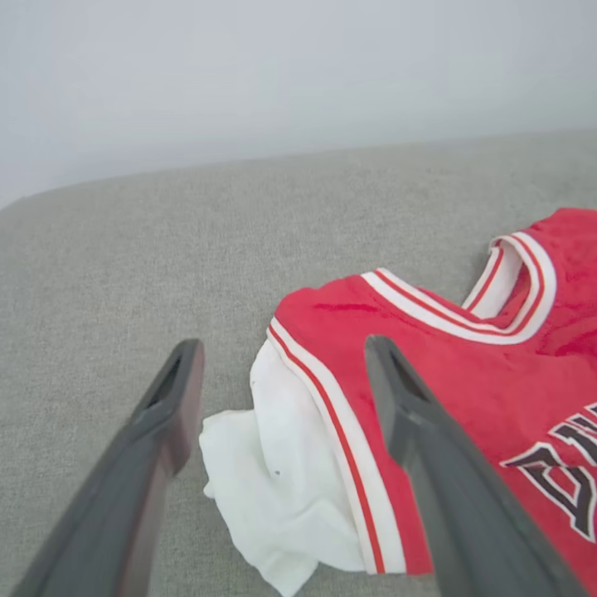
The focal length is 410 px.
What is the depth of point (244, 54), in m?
0.455
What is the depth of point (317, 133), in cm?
54.4
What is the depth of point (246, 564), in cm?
20.7
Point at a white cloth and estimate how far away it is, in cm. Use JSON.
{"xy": [277, 490], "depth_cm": 20.2}
